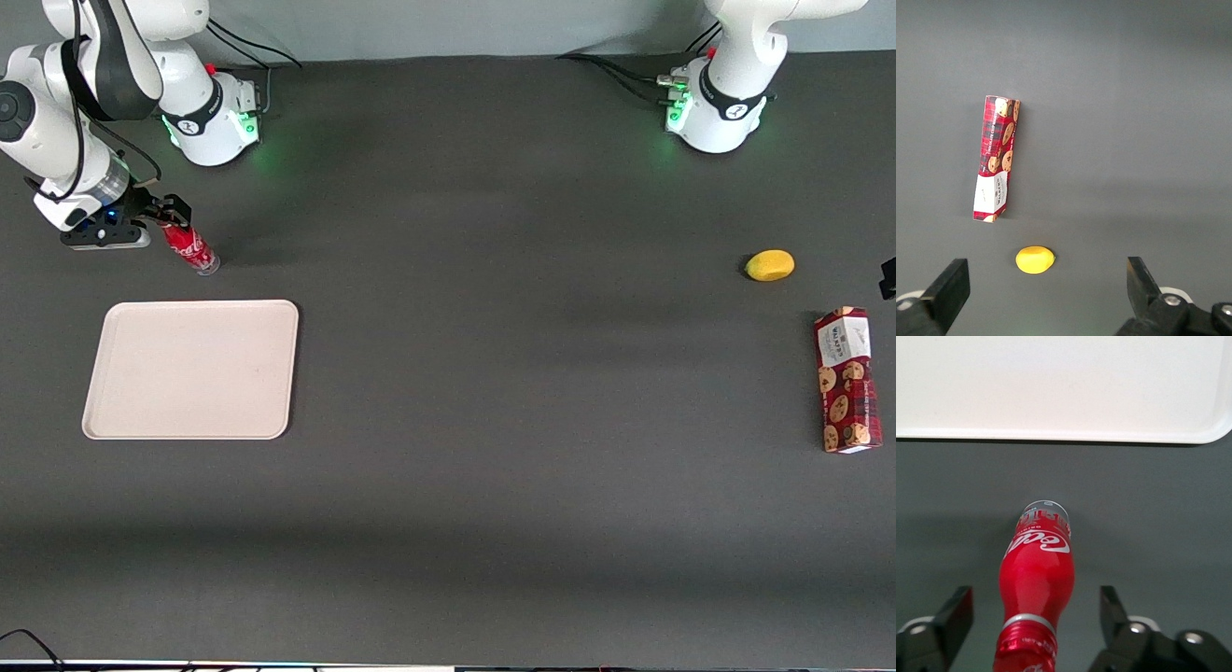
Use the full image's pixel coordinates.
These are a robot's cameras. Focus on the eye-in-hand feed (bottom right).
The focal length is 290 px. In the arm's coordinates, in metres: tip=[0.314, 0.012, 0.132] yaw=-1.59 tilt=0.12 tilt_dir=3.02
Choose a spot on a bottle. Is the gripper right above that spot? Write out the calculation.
Bottle: pixel (1036, 598)
Going straight down, the gripper lands at: (1032, 596)
Error right in the image ≈ 0.003 m
Error up in the image ≈ 0.004 m
Image right, in the arm's axes = (cos(yaw), sin(yaw)) = (cos(-1.59), sin(-1.59)) = (-0.019, -1.000)
Image up, in the arm's axes = (-sin(yaw), cos(yaw)) = (1.000, -0.019)
Move = error right · image right + error up · image up = 0.003 · (-0.019, -1.000) + 0.004 · (1.000, -0.019) = (0.004, -0.003) m
Target = tip + move = (0.314, 0.012) + (0.004, -0.003) = (0.318, 0.009) m
Distance to move = √(0.004² + (-0.003)²) = 0.005 m
Lined up (within 0.02 m)? 0.005 < 0.02, so yes
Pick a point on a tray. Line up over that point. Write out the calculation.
Tray: pixel (1033, 434)
Going straight down, the gripper lands at: (1032, 596)
Error right in the image ≈ -0.007 m
Error up in the image ≈ 0.082 m
Image right, in the arm's axes = (cos(yaw), sin(yaw)) = (cos(-1.59), sin(-1.59)) = (-0.019, -1.000)
Image up, in the arm's axes = (-sin(yaw), cos(yaw)) = (1.000, -0.019)
Move = error right · image right + error up · image up = -0.007 · (-0.019, -1.000) + 0.082 · (1.000, -0.019) = (0.082, 0.005) m
Target = tip + move = (0.314, 0.012) + (0.082, 0.005) = (0.396, 0.017) m
Distance to move = √(0.082² + 0.005²) = 0.082 m
Lined up to begin with (within 0.02 m)? 0.082 ≥ 0.02, so no
